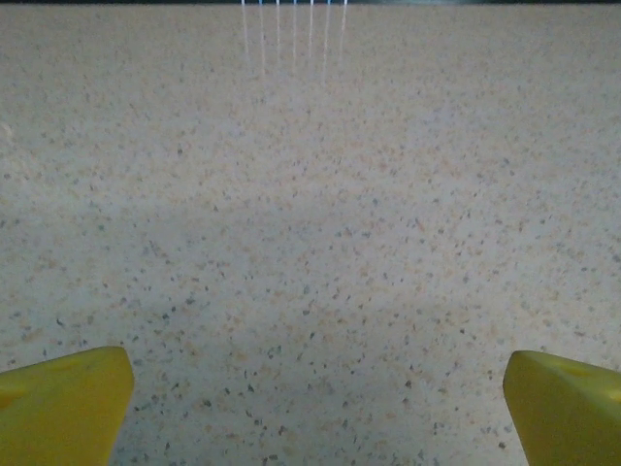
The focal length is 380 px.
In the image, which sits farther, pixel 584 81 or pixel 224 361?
pixel 584 81

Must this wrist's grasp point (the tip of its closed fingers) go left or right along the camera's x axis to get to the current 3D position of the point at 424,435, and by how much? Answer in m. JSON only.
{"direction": "right", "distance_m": 0.042}

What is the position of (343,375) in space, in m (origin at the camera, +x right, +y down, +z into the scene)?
(0.013, 0.058, 0.154)

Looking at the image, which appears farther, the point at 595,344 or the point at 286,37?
the point at 286,37

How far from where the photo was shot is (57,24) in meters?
0.354

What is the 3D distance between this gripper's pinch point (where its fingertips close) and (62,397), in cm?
5.3

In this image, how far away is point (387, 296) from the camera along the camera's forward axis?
0.178 m

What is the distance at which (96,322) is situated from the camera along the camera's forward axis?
0.165 meters

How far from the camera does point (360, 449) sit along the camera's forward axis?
13.7cm

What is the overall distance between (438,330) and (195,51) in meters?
0.302

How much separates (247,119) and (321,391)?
0.190 m

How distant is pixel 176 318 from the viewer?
16.7 cm

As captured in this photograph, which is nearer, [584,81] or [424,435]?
[424,435]

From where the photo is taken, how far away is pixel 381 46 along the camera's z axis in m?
0.347

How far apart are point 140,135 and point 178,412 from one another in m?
0.183

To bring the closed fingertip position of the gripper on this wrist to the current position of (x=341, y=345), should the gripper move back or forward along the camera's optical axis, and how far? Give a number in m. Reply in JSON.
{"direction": "forward", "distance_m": 0.069}

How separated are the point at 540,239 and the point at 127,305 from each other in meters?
0.213

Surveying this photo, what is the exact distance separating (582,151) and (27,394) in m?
0.314

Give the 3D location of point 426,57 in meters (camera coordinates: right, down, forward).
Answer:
(0.103, -0.156, 0.335)

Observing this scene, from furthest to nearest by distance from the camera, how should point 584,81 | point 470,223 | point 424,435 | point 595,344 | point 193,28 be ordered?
point 193,28 > point 584,81 > point 470,223 > point 595,344 > point 424,435

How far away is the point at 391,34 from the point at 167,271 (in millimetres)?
314

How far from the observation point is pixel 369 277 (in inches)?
7.29

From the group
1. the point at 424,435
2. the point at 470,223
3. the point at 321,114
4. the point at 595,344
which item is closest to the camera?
the point at 424,435

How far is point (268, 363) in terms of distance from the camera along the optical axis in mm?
156

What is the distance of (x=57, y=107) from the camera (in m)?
0.268

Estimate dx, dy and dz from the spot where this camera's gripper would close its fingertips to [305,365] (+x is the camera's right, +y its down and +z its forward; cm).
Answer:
(-0.3, 2.1, 6.3)

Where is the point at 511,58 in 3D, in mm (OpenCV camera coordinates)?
(183, -158, 340)
